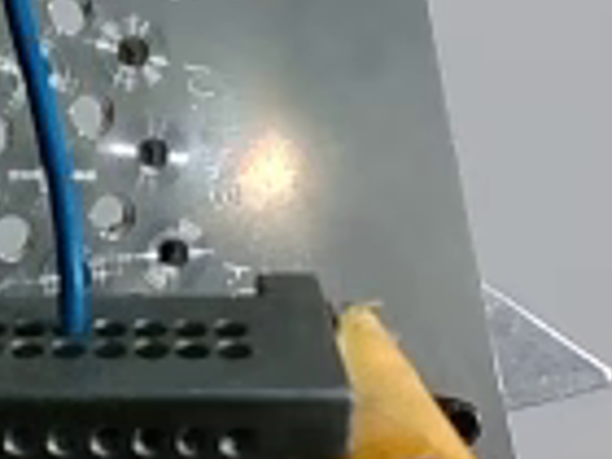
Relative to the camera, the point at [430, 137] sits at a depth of 27.2 centimeters.
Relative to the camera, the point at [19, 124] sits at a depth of 24.3 centimeters.
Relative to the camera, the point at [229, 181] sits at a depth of 25.8 centimeters.
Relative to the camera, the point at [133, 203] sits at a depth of 25.2 centimeters.
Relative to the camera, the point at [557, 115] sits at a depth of 29.8 centimeters.
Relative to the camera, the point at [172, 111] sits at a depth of 25.3 centimeters.
